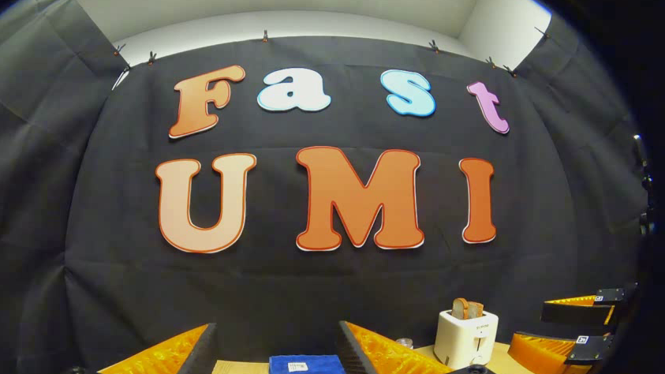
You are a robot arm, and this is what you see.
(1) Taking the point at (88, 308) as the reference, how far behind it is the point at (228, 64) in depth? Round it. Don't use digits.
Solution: forty-four centimetres
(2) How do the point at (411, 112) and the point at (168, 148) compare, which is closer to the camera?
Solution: the point at (168, 148)
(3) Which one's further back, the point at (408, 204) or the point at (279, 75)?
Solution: the point at (279, 75)
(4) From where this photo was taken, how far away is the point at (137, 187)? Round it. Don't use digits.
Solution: sixty-two centimetres
